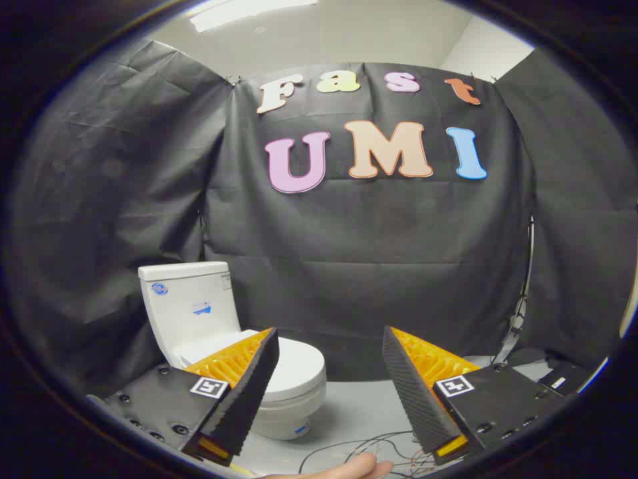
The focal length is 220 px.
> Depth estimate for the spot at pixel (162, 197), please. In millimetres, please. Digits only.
739
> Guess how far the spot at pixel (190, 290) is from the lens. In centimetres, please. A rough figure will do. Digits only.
62
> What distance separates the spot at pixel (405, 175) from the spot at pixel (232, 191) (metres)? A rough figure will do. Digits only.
0.73
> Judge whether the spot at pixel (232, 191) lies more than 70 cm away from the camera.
Yes.
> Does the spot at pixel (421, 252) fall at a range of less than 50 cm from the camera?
No.
